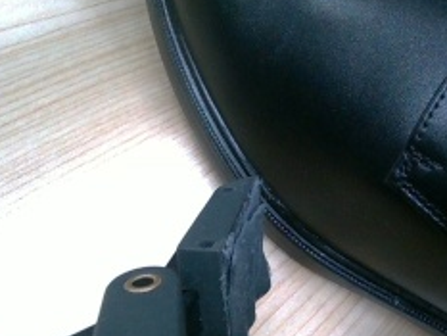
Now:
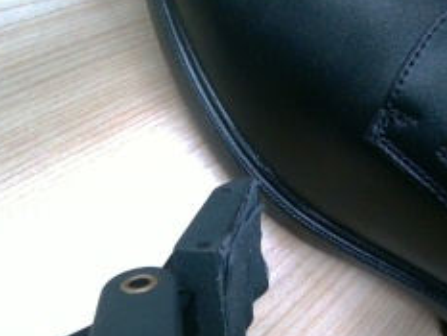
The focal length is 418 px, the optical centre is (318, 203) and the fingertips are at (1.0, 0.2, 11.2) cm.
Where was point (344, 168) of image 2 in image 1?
[360, 207]
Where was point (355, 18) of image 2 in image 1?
[376, 52]
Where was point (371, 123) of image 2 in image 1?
[392, 167]
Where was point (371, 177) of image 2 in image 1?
[389, 218]
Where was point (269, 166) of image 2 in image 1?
[280, 198]
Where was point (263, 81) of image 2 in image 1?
[276, 114]
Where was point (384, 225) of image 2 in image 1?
[401, 265]
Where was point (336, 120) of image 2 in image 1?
[353, 158]
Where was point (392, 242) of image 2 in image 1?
[409, 281]
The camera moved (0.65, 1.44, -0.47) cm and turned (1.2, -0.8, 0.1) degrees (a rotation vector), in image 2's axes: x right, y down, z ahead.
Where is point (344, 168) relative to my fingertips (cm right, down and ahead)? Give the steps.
Same point in image 1: (360, 207)
Lens distortion: small
With the camera's turn undone = (360, 207) rotated by (-1.2, 0.8, -0.1) degrees = (366, 216)
Shift in y = 216 - 168 = 48 px
Pixels from centre = 216 - 203 = 13 px
Depth = (focal length * move down - pixels from centre * move ahead) / shift = (418 * 1.44 - 13 * (-0.47)) / 48 = (601.92 - (-6.11)) / 48 = 608.03 / 48 = 12.7 cm
Right of the camera = (x - centre x) * depth / focal length = (344 - 318) * 12.7 / 418 = 0.8 cm
Down from the camera = (y - centre y) * depth / focal length = (168 - 203) * 12.7 / 418 = -1.1 cm
From the fingertips = (right, down, depth) - fingertips = (0.8, -1.1, 12.7) - (1.0, 0.2, 11.2) = (-0.2, -1.3, 1.5) cm
Would closing now pinch that exact spot? no
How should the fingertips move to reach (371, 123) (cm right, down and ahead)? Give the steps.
Same point in image 1: (392, 167)
Lens distortion: small
With the camera's turn undone = (392, 167) rotated by (-1.2, 0.8, -0.1) degrees = (398, 176)
Shift in y = 176 - 123 = 53 px
Pixels from centre = 176 - 203 = -27 px
Depth = (focal length * move down - pixels from centre * move ahead) / shift = (418 * 1.44 - (-27) * (-0.47)) / 53 = (601.92 - 12.69) / 53 = 589.23 / 53 = 11.1 cm
Right of the camera = (x - centre x) * depth / focal length = (371 - 318) * 11.1 / 418 = 1.4 cm
Down from the camera = (y - centre y) * depth / focal length = (123 - 203) * 11.1 / 418 = -2.1 cm
From the fingertips = (right, down, depth) - fingertips = (1.4, -2.1, 11.1) - (1.0, 0.2, 11.2) = (0.4, -2.3, -0.1) cm
Would closing now pinch that exact spot? no
